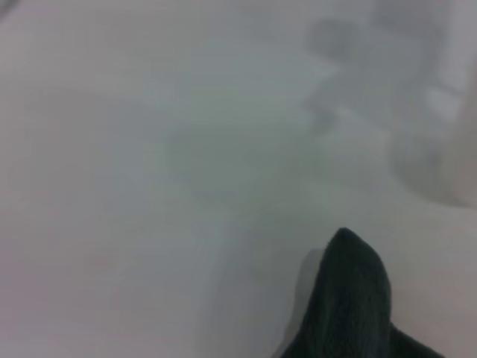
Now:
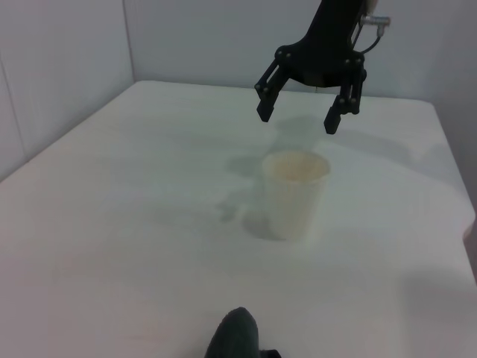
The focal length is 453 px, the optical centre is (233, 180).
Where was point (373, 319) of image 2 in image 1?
out of view
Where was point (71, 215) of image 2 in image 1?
[79, 126]
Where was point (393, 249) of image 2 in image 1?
out of view
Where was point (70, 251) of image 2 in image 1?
[84, 211]
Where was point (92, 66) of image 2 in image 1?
out of view
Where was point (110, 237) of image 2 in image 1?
[151, 182]
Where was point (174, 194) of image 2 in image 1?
[251, 90]
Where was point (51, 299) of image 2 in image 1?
[57, 324]
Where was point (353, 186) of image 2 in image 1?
out of view
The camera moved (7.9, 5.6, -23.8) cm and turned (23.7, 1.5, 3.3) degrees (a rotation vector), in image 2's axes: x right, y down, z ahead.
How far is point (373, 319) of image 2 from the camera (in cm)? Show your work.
Same point in image 1: out of view, so can't triangulate
Depth by eye ≈ 40.2 cm
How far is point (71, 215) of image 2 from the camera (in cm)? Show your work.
Same point in image 1: (79, 126)
Lens distortion: small
With the camera's turn undone = (79, 126) rotated by (-23.7, -1.5, -3.3) degrees = (61, 328)
Parallax in y = 328 − 215 = 113 px
Pixels from centre = 328 − 180 = 148 px
Depth = (focal length × move down − pixels from centre × move ahead) ÷ parallax = (453 × 5.6 − 148 × (-23.8)) ÷ 113 = (2536.8 − (-3522.4)) ÷ 113 = 6059.2 ÷ 113 = 53.6 cm
